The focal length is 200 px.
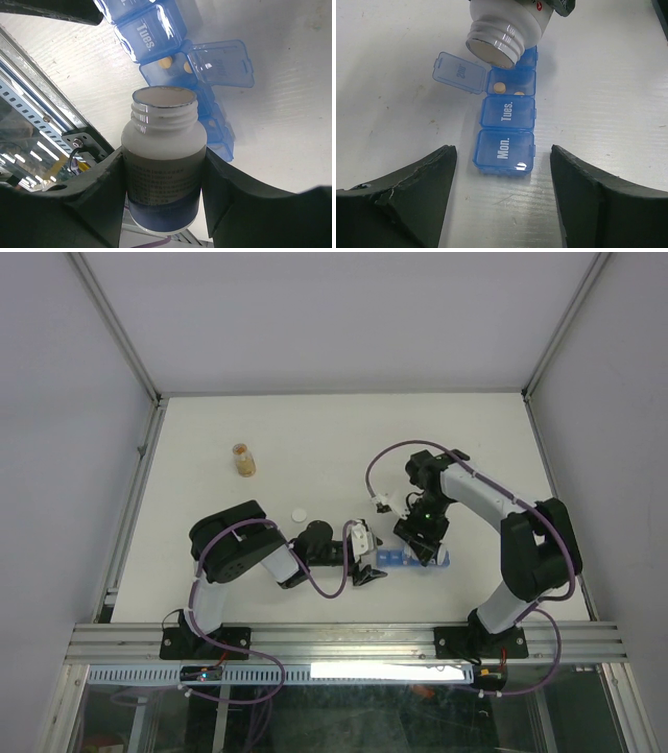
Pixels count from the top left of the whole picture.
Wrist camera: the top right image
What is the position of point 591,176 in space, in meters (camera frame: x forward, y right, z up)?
(0.088, 0.039, -0.022)

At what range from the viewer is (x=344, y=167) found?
6.35 inches

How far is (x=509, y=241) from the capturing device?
12.9 centimetres

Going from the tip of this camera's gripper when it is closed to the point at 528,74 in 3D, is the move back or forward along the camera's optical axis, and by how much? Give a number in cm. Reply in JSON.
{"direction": "forward", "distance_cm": 2.0}

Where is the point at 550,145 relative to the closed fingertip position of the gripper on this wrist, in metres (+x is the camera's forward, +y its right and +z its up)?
(0.008, 0.038, 0.003)

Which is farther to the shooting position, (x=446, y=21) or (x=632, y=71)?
(x=446, y=21)

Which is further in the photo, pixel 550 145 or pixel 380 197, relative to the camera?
pixel 550 145

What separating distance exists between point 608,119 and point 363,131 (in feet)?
0.682

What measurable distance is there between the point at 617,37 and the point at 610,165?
0.454 feet

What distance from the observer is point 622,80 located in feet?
0.589

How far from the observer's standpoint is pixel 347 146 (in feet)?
0.557

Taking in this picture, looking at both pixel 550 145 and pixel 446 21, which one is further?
pixel 446 21

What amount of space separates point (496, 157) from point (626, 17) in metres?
0.213

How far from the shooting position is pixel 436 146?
0.536ft

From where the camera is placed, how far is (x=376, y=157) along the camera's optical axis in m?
0.163

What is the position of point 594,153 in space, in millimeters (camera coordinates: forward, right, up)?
(151, 69, -20)

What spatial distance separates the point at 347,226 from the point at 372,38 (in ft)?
0.810

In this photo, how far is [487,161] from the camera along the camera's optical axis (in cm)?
13.2

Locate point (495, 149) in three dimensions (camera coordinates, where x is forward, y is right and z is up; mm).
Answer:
(134, -4, -16)

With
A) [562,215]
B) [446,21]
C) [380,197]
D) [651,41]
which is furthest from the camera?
[446,21]

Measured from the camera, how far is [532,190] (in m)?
0.142

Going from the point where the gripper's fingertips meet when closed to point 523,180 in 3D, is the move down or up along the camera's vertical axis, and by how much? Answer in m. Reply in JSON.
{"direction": "down", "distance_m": 0.021}

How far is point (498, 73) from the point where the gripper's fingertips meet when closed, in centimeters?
6.8

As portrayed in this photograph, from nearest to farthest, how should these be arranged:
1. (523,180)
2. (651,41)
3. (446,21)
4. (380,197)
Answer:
(380,197), (523,180), (651,41), (446,21)

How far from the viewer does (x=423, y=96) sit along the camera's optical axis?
18.8 cm

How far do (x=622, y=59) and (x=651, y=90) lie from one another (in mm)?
40
